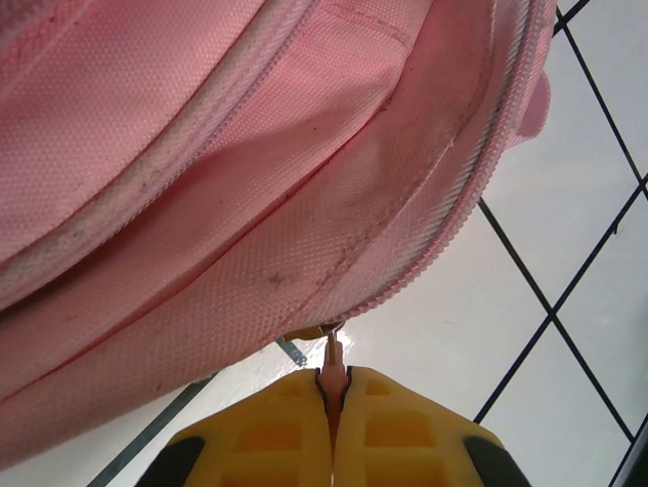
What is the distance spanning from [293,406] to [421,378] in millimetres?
100

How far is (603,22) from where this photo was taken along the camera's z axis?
0.21m

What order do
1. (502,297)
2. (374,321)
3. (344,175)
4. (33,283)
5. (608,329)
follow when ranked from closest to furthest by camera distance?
(33,283) → (344,175) → (374,321) → (502,297) → (608,329)

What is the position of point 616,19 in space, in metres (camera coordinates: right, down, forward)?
(0.156, -0.119, 0.215)

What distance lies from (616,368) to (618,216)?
0.266 ft

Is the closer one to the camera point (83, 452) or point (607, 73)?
point (83, 452)

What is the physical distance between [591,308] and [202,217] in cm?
20.5

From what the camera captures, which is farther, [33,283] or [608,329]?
[608,329]

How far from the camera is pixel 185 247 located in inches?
3.29

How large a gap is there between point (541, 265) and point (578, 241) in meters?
0.03

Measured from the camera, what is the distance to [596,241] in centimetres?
20.7

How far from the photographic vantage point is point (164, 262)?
0.269 feet

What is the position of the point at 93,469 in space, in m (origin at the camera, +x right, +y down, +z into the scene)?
(-0.065, 0.064, 0.113)

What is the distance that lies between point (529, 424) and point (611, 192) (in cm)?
12.7

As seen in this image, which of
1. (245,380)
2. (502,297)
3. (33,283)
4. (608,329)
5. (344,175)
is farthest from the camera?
(608,329)

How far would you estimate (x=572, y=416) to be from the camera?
0.20m

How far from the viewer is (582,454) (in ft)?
0.67

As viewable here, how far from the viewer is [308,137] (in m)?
0.10

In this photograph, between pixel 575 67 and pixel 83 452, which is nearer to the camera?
pixel 83 452

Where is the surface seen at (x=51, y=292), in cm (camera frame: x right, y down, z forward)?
(-5.5, 1.0, 8.1)

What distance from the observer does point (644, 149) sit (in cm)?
22.4

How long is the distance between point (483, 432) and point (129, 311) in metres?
0.07

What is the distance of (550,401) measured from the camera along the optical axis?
0.19m
